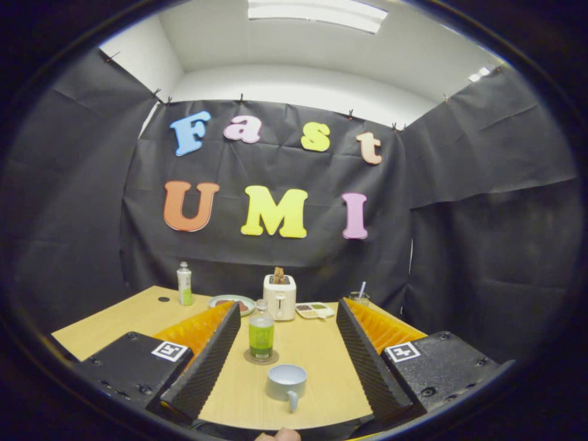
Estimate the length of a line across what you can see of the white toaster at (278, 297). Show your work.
Actual size ≈ 12.0 cm
Edge pixels: (262, 297), (295, 298)
Size in the image = √((295 − 262)² + (298 − 297)²) = 33 px
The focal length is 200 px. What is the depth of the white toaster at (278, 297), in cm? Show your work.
Depth = focal length × actual size / size in the image = 200 × 12.0 / 33 = 72.7 cm
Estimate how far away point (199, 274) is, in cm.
90.8
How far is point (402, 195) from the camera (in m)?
1.16
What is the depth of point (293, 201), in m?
1.07
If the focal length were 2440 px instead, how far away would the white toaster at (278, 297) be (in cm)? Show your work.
Depth = focal length × actual size / size in the image = 2440 × 12.0 / 33 = 887.3 cm
